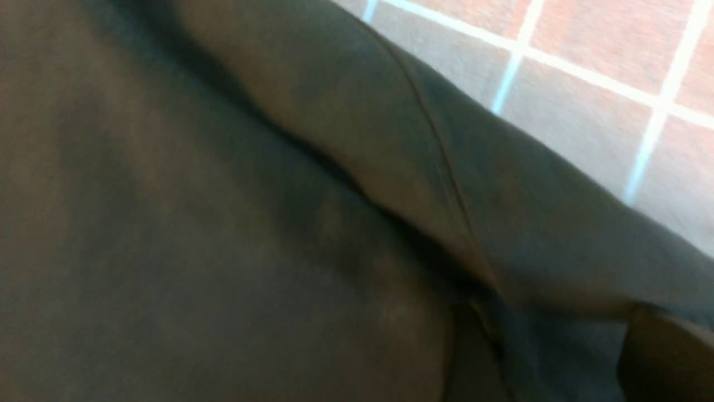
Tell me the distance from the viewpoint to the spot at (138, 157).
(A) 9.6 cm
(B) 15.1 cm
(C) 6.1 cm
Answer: B
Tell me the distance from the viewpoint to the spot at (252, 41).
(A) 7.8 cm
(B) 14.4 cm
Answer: B
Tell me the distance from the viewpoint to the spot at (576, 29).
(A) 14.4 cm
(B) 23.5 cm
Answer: A
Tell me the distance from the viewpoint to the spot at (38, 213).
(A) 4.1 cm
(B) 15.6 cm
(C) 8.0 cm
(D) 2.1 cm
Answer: B
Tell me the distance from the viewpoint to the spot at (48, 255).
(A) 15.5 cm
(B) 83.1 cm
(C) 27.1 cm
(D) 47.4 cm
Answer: A
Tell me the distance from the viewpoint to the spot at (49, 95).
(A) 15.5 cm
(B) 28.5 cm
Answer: A
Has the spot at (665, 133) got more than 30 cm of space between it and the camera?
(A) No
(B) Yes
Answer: A
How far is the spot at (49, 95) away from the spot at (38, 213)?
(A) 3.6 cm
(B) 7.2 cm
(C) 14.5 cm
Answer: A
